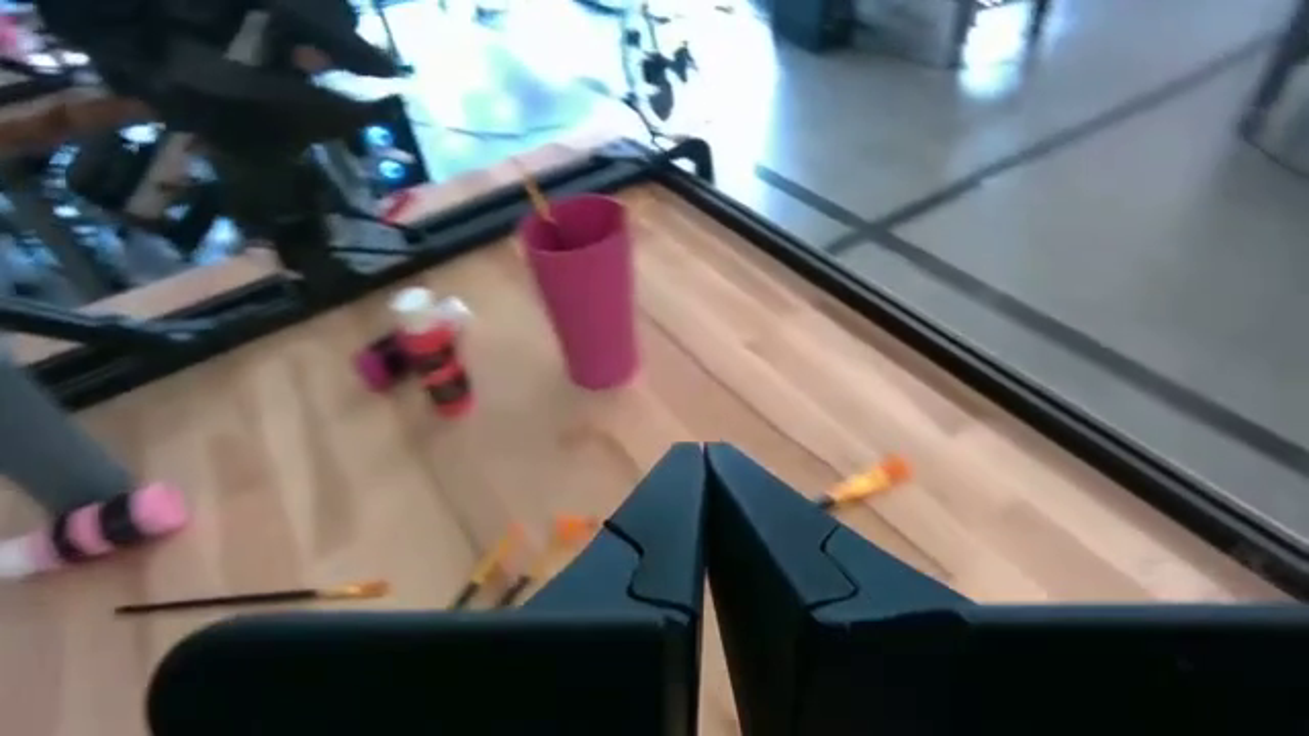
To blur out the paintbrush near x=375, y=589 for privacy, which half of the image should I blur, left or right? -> left
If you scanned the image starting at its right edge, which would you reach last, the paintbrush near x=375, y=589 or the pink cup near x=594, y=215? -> the paintbrush
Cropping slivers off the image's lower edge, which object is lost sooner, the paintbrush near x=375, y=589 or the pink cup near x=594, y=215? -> the paintbrush
